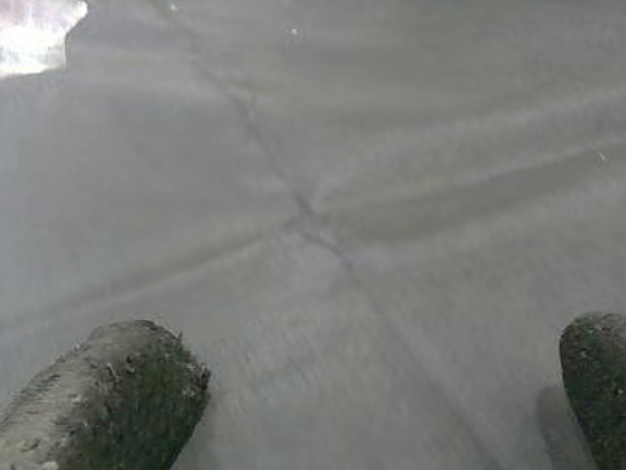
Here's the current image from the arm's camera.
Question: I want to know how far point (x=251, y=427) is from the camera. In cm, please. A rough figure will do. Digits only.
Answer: 11

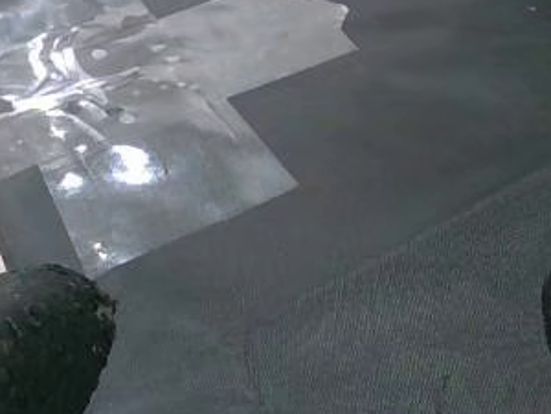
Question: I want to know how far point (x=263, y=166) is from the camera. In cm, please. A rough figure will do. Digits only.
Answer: 21

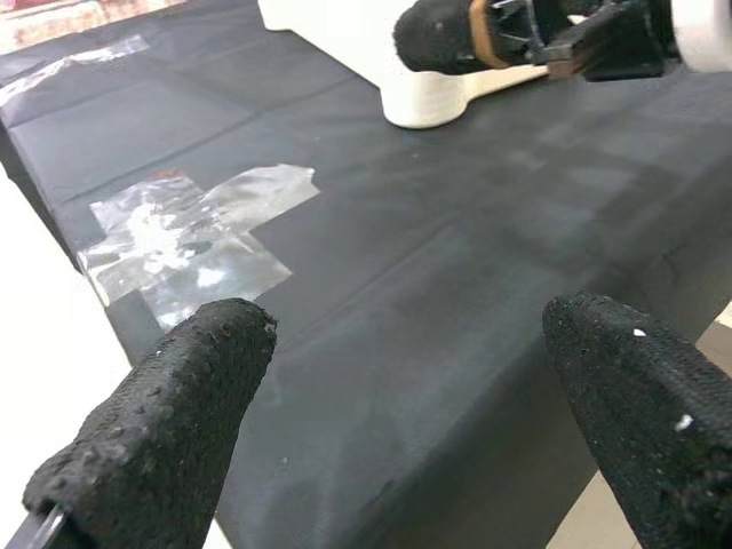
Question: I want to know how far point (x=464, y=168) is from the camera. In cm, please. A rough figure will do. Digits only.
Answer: 26

